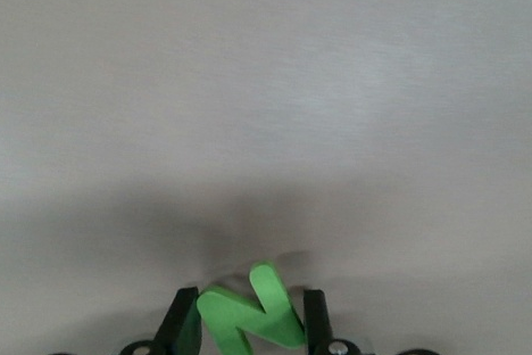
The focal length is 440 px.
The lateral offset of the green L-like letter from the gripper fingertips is 7 millimetres left.
